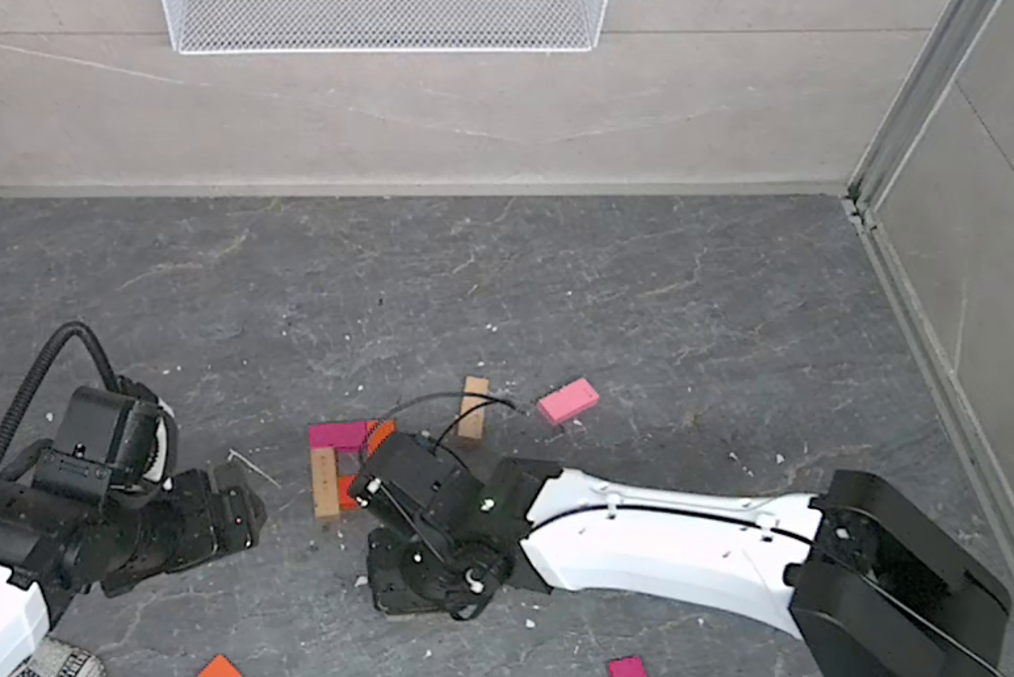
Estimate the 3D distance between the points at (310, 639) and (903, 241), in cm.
91.3
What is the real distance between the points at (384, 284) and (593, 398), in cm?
27.8
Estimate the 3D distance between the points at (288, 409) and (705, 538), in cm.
57.1
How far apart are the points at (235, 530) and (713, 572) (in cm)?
34.8
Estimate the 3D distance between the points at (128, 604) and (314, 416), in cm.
26.3
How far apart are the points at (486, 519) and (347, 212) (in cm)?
64.2
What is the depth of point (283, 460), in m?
0.992
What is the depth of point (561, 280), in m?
1.145
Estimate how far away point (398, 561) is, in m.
0.788
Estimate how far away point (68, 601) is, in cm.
56.5
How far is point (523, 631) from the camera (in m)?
0.878
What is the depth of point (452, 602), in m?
0.754
